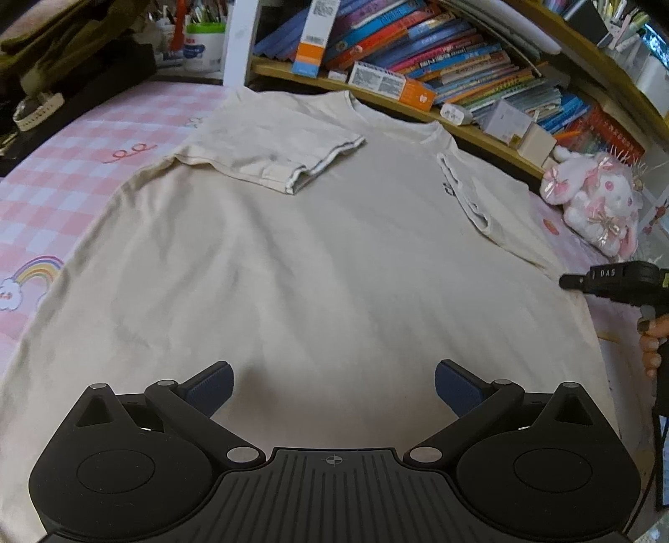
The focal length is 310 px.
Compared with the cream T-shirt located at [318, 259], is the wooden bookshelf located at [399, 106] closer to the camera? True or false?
False
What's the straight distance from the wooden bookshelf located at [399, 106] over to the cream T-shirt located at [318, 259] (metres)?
0.363 m
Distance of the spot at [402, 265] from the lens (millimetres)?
245 mm
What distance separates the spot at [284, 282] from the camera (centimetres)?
20.3 cm
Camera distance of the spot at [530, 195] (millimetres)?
472 mm
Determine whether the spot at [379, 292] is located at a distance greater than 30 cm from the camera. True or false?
False
